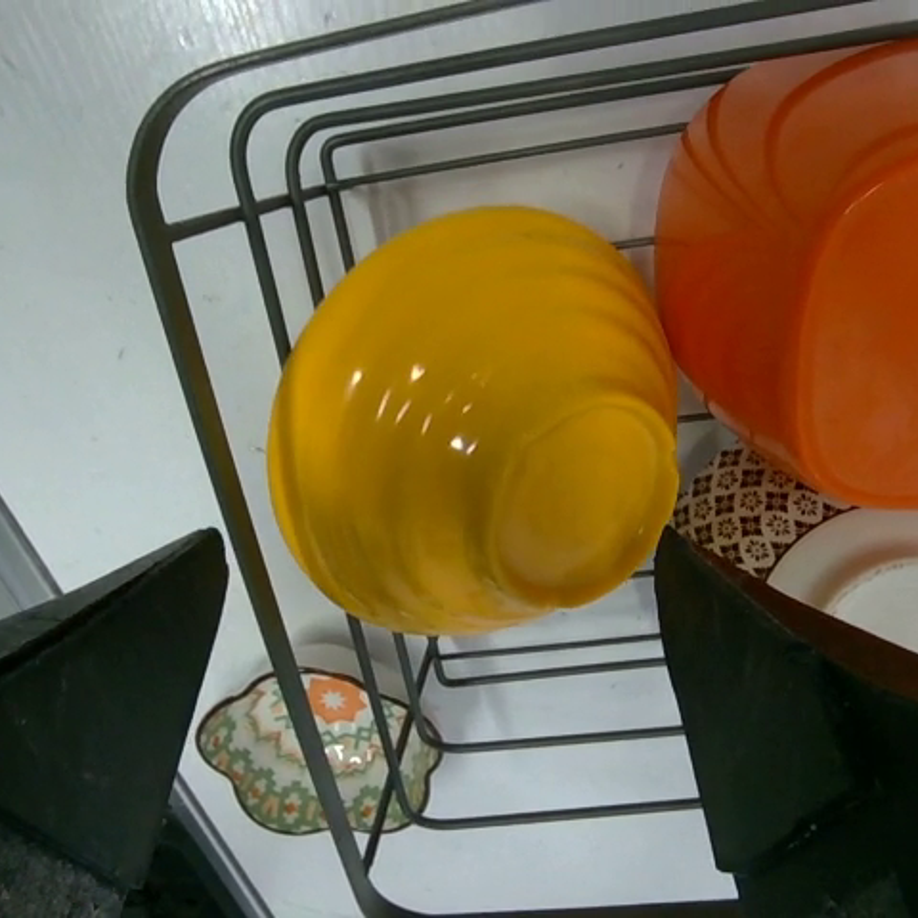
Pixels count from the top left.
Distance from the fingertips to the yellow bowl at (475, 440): 2.3 cm.
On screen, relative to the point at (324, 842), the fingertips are higher.
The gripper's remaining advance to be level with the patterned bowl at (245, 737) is 3.2 cm.
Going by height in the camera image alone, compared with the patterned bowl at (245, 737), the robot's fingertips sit higher.
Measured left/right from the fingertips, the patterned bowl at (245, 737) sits 8.9 cm left.
